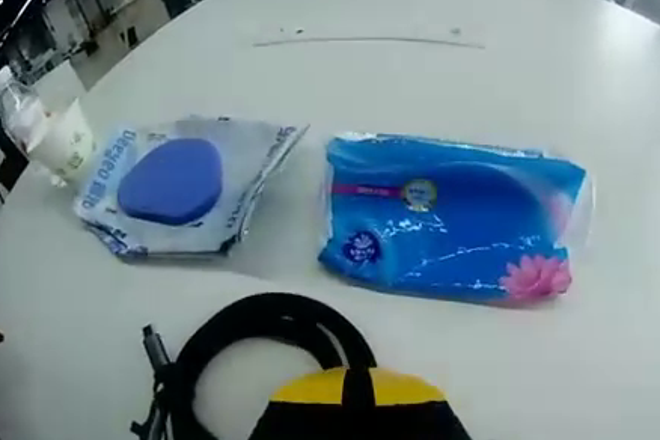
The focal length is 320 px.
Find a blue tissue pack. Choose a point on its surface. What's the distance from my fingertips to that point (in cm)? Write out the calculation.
Where the fingertips would meet: pixel (386, 365), depth ≈ 12.8 cm
Blue tissue pack: pixel (448, 219), depth ≈ 15.5 cm
Forward = object depth - fingertip depth = 15.5 - 12.8 = 2.7 cm
Right of the fingertips ≈ 3.3 cm
Down from the fingertips ≈ -6.3 cm
Total distance = √(forward² + right² + down²) = √(2.7² + 3.3² + (-6.3)²) = 7.6 cm
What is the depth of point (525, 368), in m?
0.126
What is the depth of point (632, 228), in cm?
15.4
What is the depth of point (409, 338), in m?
0.142
